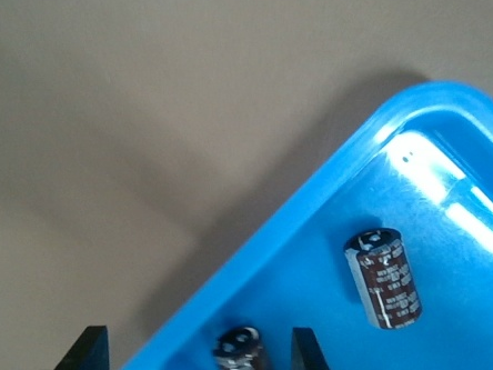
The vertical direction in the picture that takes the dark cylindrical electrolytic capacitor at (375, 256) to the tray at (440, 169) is up.
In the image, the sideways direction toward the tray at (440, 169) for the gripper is right.
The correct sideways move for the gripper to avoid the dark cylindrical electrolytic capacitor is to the left.
